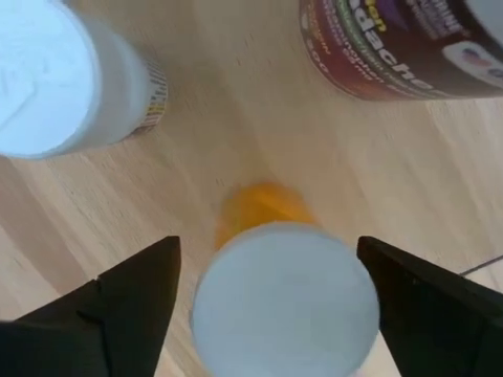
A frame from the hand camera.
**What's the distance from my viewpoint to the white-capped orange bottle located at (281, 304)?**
approximately 3.0 inches

